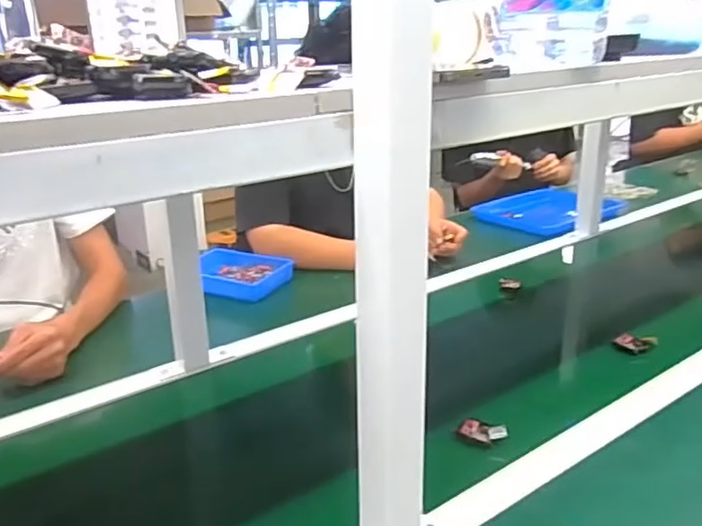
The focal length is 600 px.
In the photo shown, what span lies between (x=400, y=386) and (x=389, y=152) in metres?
0.187

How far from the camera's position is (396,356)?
0.467 m

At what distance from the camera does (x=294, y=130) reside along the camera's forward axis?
1.323 ft

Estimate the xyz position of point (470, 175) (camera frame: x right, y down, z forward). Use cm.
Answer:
(35.7, -27.1, 186.5)

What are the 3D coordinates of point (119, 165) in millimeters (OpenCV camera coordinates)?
(-134, -57, 335)

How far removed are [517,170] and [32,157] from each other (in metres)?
1.508

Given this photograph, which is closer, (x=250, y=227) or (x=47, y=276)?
(x=47, y=276)

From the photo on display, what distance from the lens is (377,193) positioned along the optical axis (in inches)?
16.96

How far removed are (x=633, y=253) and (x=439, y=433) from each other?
1.969 metres

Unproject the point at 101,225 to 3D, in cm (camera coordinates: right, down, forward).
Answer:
(-47.0, -7.1, 108.9)

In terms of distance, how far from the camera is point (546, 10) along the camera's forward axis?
1.792ft

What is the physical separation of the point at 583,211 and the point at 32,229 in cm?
111.2

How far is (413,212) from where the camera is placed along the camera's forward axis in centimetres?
43.8

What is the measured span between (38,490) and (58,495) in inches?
1.40

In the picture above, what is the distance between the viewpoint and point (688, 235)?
232.4 cm

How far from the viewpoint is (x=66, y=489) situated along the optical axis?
40.01 inches

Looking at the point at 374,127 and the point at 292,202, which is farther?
the point at 292,202

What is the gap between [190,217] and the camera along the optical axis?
2.563 ft

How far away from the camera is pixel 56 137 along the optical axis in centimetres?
34.6

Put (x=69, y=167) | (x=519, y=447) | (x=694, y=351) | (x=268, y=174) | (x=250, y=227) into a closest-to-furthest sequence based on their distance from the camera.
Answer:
(x=69, y=167), (x=268, y=174), (x=519, y=447), (x=694, y=351), (x=250, y=227)

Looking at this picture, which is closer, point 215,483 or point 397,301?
point 397,301

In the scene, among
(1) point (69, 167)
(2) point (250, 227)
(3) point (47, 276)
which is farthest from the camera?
(2) point (250, 227)

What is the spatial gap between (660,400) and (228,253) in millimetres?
782
